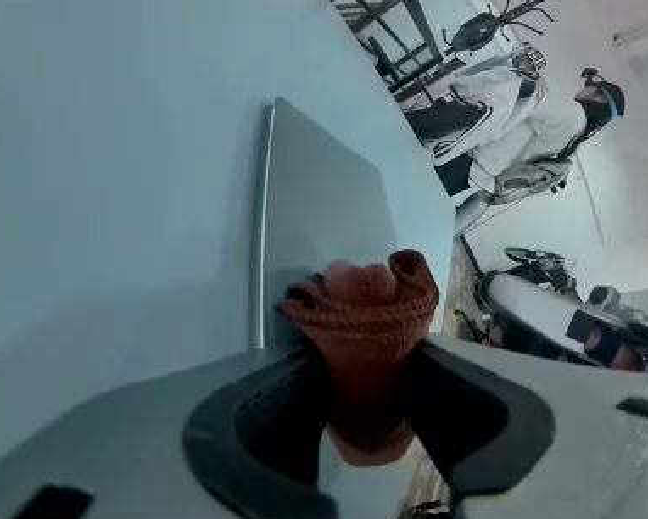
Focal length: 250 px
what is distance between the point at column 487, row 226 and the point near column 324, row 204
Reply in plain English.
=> From the point at column 487, row 226 to the point near column 324, row 204 it is 424.8cm.
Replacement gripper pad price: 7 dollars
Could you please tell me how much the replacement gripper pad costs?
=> The replacement gripper pad costs 7 dollars.
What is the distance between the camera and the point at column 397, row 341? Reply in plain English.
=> The camera is separated from the point at column 397, row 341 by 9.0cm.
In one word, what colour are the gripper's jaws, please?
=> Black
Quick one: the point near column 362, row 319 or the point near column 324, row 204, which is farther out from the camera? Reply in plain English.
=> Comparing how far the point near column 324, row 204 and the point near column 362, row 319 are from the camera, the farther is the point near column 324, row 204.
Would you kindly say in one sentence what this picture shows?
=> The picture shows a black-jawed gripper grasping a reddish-brown item beside a pale surface, with people in the background.
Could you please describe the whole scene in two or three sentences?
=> A gripper with black jaws holds a soft-looking reddish-brown item near a pale surface with a flat grey rectangular object on it. In the background, people in light-coloured tops and headgear are in a room with some dark furniture or equipment. The view appears turned on its side.
